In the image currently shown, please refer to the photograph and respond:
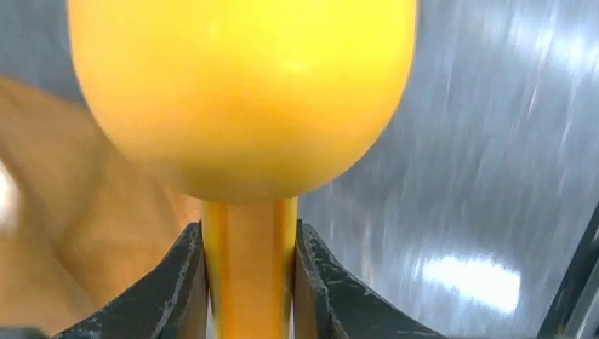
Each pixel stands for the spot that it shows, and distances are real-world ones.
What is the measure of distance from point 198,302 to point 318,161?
0.034 m

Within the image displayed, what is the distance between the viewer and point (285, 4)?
0.078 meters

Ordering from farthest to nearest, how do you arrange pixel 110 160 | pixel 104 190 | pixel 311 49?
pixel 110 160
pixel 104 190
pixel 311 49

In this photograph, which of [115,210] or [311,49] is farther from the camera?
[115,210]

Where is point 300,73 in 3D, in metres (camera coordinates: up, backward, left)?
(0.015, -0.082, 0.000)

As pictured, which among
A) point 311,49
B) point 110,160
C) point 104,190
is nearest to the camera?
point 311,49

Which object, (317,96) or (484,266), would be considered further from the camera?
(484,266)

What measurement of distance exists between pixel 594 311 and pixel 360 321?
1.158ft

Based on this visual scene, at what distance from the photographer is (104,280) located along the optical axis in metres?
0.334

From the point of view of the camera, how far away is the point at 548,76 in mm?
374

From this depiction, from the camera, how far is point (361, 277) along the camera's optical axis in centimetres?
39.4

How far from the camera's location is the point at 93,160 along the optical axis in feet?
1.120

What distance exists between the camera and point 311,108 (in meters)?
0.085

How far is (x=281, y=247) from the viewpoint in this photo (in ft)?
0.380

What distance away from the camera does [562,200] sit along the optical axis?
375 mm

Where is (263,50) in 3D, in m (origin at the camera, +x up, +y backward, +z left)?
(0.018, -0.079, 0.006)

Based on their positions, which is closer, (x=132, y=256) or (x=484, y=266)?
(x=132, y=256)

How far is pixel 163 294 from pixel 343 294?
3.3 centimetres

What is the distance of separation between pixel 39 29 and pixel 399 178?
0.321 metres

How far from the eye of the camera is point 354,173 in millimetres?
393

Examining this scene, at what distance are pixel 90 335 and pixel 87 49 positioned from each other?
0.157 ft

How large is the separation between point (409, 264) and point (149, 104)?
13.06 inches

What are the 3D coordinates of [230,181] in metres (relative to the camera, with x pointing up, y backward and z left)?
(-0.002, -0.092, 0.012)
